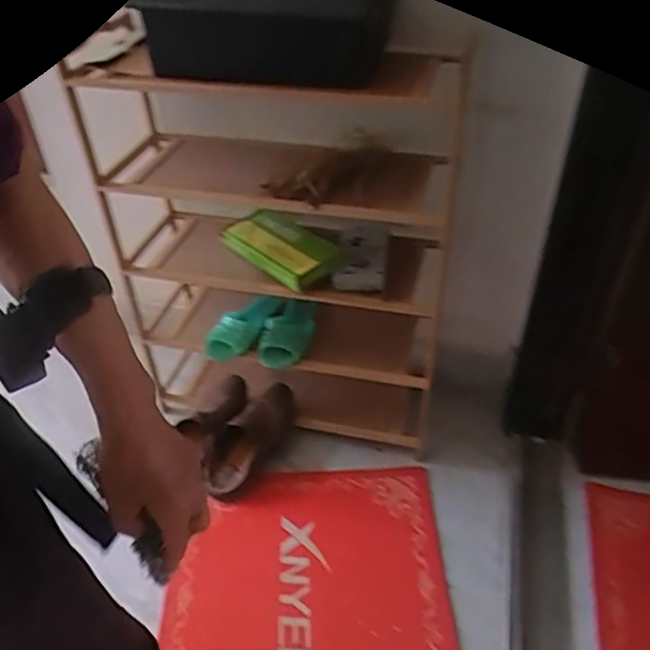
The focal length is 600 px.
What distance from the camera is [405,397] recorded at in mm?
1251

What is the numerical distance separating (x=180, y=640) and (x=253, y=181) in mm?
830

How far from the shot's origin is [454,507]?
1238 millimetres

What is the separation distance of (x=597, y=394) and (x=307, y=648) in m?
0.73

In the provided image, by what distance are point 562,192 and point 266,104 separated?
1.884ft

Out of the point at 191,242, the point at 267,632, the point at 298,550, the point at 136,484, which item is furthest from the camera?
the point at 191,242

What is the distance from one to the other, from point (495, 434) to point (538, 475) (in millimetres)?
213

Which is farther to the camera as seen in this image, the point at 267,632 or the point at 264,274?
the point at 264,274

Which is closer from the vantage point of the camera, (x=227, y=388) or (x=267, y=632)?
(x=267, y=632)

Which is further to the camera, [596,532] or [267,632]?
[596,532]

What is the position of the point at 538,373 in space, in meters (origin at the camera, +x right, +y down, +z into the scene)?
(0.475, 0.108, 1.341)

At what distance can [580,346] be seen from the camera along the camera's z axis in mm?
1183

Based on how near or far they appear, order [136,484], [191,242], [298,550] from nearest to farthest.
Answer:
[136,484] → [298,550] → [191,242]

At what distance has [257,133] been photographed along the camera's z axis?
3.851 ft

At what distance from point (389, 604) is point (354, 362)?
0.47m

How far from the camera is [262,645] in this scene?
1.05 m

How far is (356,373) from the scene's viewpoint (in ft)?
4.25

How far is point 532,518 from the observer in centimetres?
120.6

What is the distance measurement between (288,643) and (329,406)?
19.22 inches

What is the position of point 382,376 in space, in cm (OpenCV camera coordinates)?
(12.2, 10.9, 126.4)

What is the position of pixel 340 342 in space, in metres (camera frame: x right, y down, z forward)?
(0.035, 0.038, 1.316)

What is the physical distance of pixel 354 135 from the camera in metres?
1.10

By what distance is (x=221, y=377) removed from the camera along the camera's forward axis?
1.46 meters
